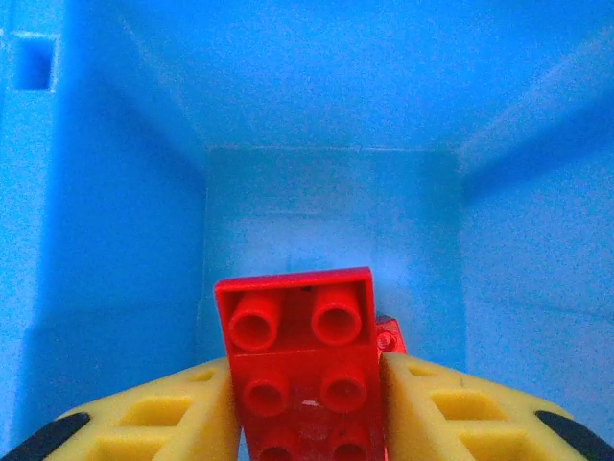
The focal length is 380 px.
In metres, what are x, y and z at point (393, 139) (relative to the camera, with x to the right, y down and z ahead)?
(0.040, -0.042, 0.174)

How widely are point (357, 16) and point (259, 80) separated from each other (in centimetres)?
4.2

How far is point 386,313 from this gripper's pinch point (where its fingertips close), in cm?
9.1

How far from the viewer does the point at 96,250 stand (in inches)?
3.54

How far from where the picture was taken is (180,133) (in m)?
0.147

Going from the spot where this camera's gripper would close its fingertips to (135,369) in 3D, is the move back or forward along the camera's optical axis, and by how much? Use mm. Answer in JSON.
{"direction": "forward", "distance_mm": 19}

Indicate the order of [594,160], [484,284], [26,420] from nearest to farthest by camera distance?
[26,420] → [594,160] → [484,284]

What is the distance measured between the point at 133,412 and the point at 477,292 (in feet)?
0.474

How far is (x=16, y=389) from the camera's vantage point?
0.222 ft

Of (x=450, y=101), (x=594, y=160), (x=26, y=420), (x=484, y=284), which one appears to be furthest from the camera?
(x=484, y=284)

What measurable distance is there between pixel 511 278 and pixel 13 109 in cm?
15.6

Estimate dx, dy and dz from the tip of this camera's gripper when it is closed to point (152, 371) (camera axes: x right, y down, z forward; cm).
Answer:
(-5.3, 1.1, 3.1)

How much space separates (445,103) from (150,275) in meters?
0.122

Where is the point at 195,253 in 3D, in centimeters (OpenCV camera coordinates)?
(-5.1, 1.0, 16.8)

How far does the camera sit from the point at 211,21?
0.098 m

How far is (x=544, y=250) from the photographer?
121 millimetres

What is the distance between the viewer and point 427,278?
179mm

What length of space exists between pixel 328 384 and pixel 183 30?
0.097 metres

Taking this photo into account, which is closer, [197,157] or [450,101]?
[450,101]

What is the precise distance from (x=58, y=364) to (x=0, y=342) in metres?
0.012

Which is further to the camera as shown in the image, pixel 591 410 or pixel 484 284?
pixel 484 284

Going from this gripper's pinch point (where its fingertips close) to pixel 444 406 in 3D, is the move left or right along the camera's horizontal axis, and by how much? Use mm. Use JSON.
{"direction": "right", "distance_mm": 25}

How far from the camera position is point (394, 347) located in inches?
6.14

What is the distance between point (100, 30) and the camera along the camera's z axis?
8.9cm

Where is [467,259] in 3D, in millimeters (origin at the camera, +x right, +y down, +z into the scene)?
(74, 13, 174)

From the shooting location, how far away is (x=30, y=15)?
3.03 inches

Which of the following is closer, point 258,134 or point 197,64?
point 197,64
